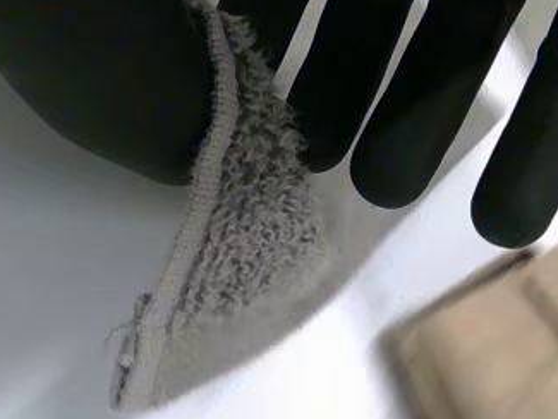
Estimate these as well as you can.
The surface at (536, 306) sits 26.8 cm from the camera.
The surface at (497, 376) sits 23.4 cm from the camera.
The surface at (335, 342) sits 24.8 cm from the camera.
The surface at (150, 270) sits 19.9 cm from the camera.
